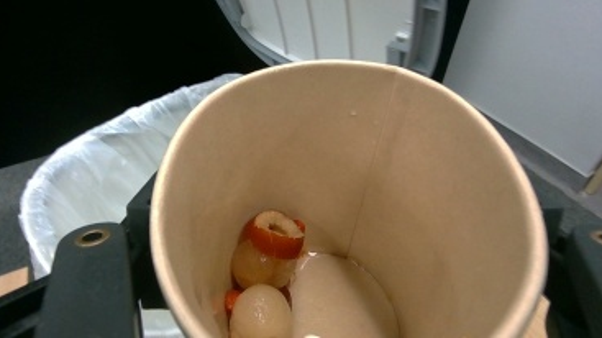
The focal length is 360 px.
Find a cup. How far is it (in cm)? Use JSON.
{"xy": [404, 166], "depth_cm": 11.0}
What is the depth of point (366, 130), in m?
0.114
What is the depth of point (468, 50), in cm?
158.1
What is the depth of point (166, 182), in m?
0.070
